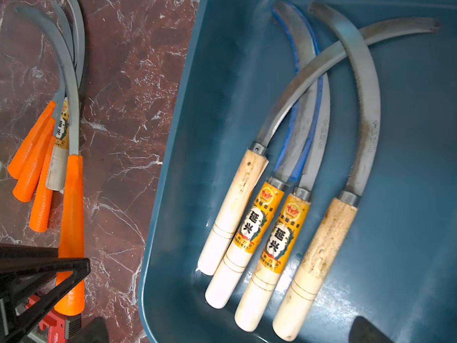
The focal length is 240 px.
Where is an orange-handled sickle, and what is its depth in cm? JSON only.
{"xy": [44, 195], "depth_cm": 37.5}
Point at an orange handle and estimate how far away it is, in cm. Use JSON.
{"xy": [30, 141], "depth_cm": 38.2}
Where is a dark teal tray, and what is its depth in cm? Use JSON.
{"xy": [453, 267], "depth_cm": 18.4}
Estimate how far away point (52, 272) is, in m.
0.205
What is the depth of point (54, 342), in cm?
36.6
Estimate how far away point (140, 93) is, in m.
0.311
